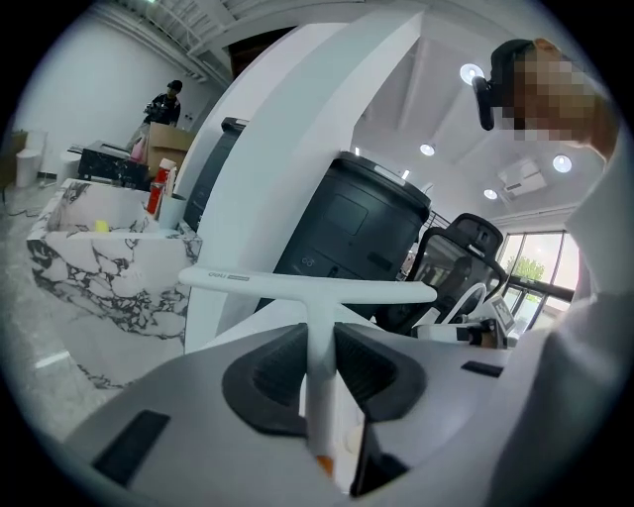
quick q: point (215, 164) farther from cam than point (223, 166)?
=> Yes
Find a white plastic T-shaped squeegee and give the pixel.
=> (307, 288)
